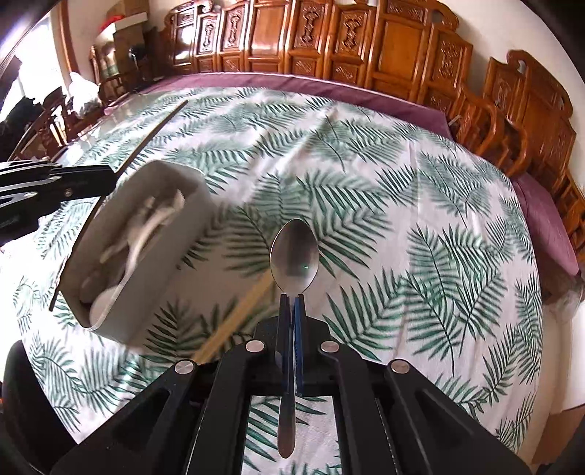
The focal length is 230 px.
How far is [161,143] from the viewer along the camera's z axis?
0.369 meters

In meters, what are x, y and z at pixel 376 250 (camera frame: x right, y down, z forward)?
(0.095, 0.004, 0.239)

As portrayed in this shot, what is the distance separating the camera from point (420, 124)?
0.669 m

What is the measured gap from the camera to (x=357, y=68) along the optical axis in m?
0.812

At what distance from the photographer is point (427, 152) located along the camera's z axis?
360 millimetres

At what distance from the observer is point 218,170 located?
307 millimetres

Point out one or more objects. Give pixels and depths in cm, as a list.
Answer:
- metal spoon [295,255]: 13.9 cm
- bin [147,291]: 18.6 cm

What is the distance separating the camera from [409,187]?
0.977ft

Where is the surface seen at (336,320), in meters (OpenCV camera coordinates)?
(0.042, 0.068, 0.198)

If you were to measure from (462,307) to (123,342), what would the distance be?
0.376 m

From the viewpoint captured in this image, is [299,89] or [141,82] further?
[141,82]

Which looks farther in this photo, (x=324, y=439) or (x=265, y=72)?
(x=265, y=72)

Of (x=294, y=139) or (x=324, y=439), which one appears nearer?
(x=324, y=439)

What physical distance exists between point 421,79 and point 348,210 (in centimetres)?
101.5

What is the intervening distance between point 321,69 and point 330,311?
119.5 cm

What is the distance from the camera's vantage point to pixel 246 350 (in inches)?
3.01

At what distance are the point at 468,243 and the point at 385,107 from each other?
73.7 centimetres

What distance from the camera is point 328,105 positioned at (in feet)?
1.448
